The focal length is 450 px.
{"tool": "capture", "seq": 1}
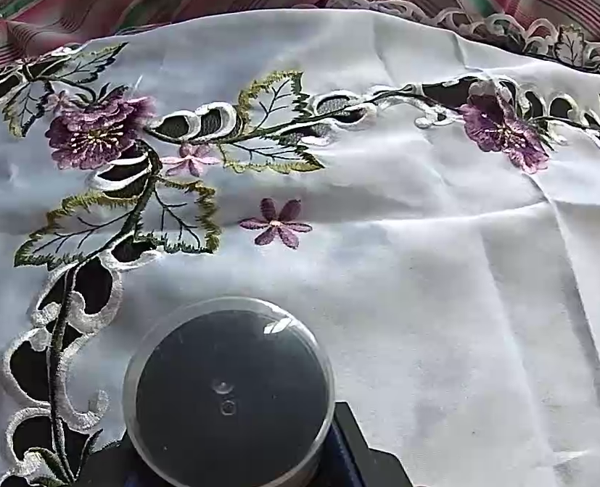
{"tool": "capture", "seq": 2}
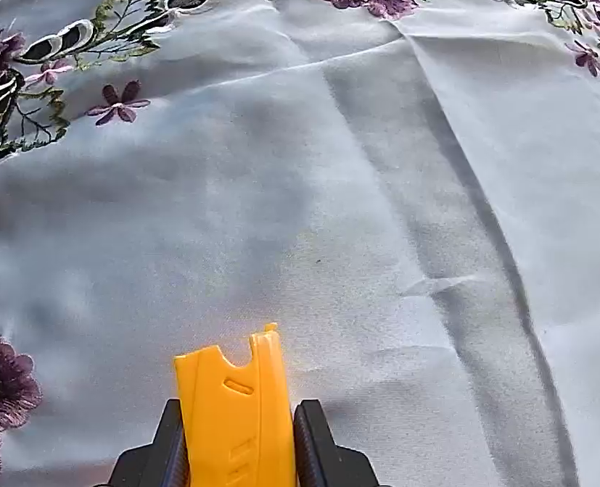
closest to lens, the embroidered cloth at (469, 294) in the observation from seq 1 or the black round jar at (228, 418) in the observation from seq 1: The black round jar
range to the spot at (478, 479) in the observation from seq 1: 5.2 inches
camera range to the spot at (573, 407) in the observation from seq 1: 5.8 inches
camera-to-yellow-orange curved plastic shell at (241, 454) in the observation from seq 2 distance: 3.9 inches
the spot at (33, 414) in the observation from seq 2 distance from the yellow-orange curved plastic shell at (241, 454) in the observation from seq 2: 3.0 inches
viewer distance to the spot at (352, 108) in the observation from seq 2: 7.2 inches
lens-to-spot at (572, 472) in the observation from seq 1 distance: 5.2 inches
